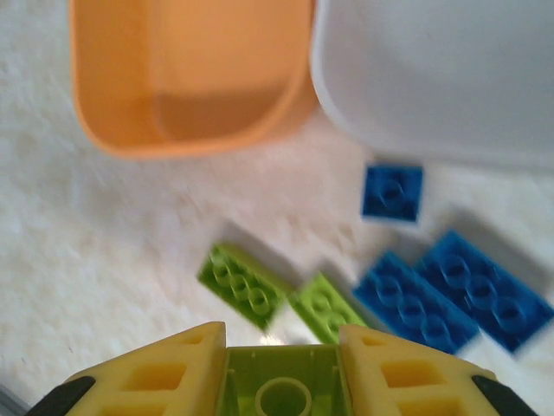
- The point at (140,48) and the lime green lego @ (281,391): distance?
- 0.276 m.
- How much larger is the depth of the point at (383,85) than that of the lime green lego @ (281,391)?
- 0.128 m.
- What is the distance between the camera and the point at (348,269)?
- 0.223 m.
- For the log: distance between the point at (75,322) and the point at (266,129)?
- 0.281 m.
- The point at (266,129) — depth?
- 0.172 m.
